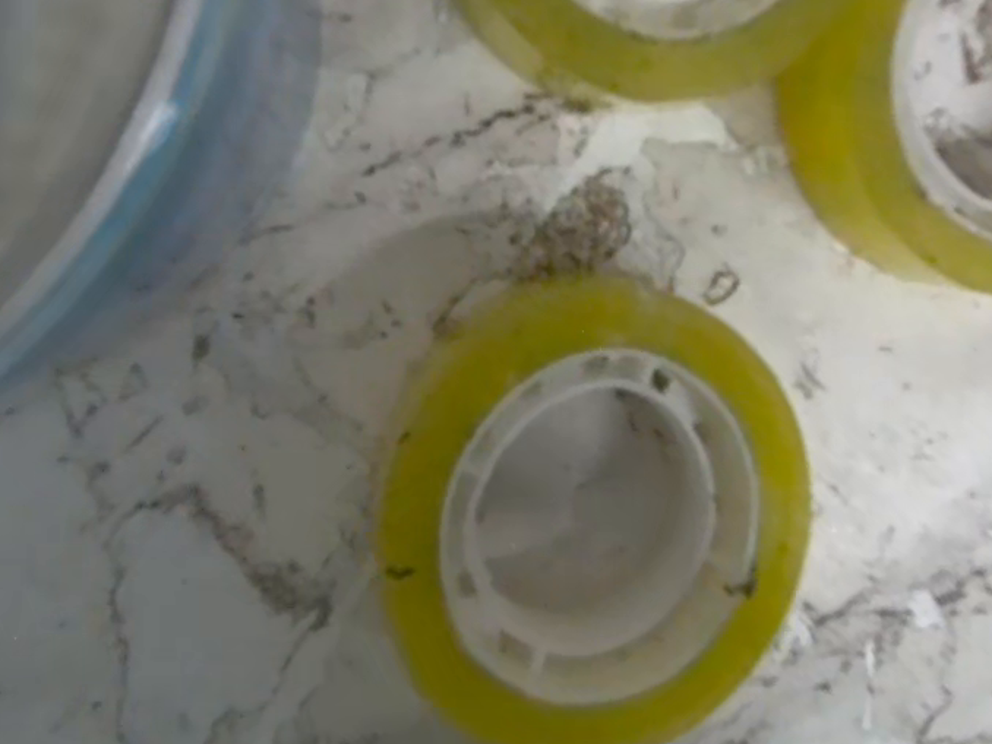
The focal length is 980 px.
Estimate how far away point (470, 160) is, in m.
0.12
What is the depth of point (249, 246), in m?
0.11
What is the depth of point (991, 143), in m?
0.13
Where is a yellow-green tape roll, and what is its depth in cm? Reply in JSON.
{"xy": [594, 516], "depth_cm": 12.3}
